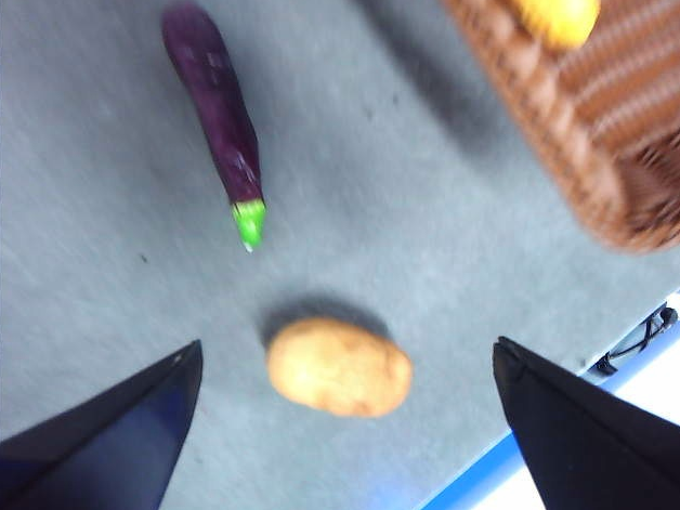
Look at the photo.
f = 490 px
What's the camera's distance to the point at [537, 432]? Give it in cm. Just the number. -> 10.7
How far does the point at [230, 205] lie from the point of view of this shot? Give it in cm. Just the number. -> 34.7
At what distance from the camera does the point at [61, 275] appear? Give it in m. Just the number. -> 0.328
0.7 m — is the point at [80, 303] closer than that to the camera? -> Yes.
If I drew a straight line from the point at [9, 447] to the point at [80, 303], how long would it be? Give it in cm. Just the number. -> 27.4
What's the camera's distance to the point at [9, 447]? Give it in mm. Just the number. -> 81
